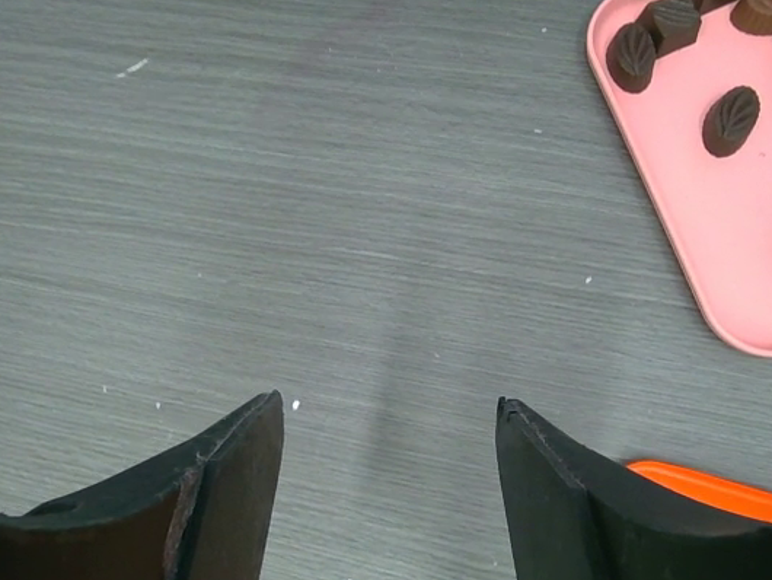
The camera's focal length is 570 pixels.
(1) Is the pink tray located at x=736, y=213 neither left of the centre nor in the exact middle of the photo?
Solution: yes
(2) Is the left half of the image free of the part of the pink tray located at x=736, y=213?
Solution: yes
